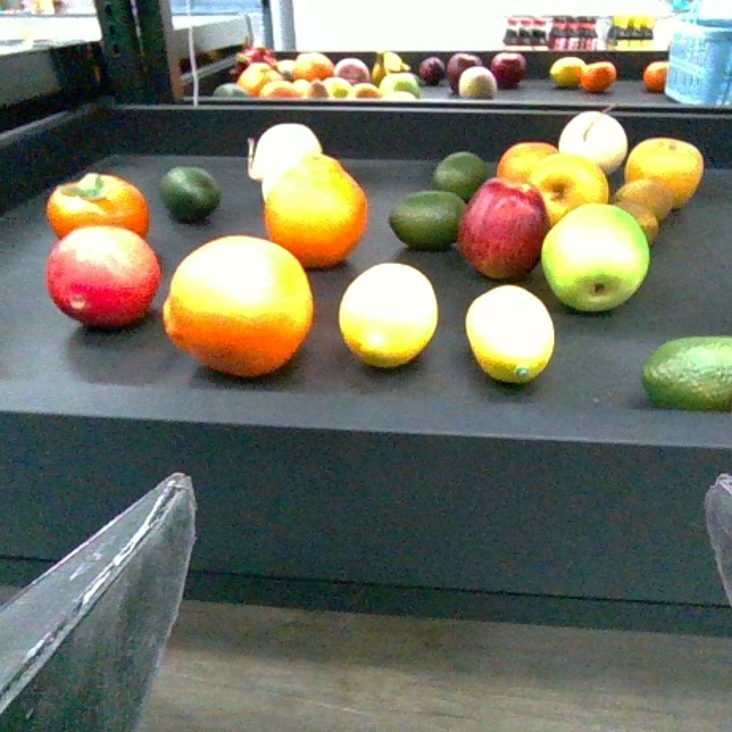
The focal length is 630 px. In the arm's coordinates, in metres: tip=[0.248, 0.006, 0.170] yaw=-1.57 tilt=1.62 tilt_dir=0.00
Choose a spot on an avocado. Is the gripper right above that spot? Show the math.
Avocado: at (701, 372)
Where the gripper would land: below the image
Error right in the image: about 0.170 m
Error up in the image: about 0.248 m
Image right, in the arm's axes = (cos(yaw), sin(yaw)) = (cos(-1.57), sin(-1.57)) = (0.001, -1.000)
Image up, in the arm's axes = (-sin(yaw), cos(yaw)) = (1.000, 0.001)
Move = error right * image right + error up * image up = 0.170 * (0.001, -1.000) + 0.248 * (1.000, 0.001) = (0.248, -0.170) m
New position = tip + move = (0.248, 0.006) + (0.248, -0.170) = (0.496, -0.164) m
Length of the move = sqrt(0.248^2 + (-0.170)^2) = 0.301 m
Lined up (within 0.02 m)? 0.301 >= 0.02, so no
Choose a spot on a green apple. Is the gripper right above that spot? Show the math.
Green apple: at (593, 254)
Where the gripper would land: below the image
Error right in the image: about 0.145 m
Error up in the image: about 0.398 m
Image right, in the arm's axes = (cos(yaw), sin(yaw)) = (cos(-1.57), sin(-1.57)) = (0.001, -1.000)
Image up, in the arm's axes = (-sin(yaw), cos(yaw)) = (1.000, 0.001)
Move = error right * image right + error up * image up = 0.145 * (0.001, -1.000) + 0.398 * (1.000, 0.001) = (0.398, -0.145) m
New position = tip + move = (0.248, 0.006) + (0.398, -0.145) = (0.646, -0.139) m
Length of the move = sqrt(0.398^2 + (-0.145)^2) = 0.424 m
Lined up (within 0.02 m)? 0.424 >= 0.02, so no
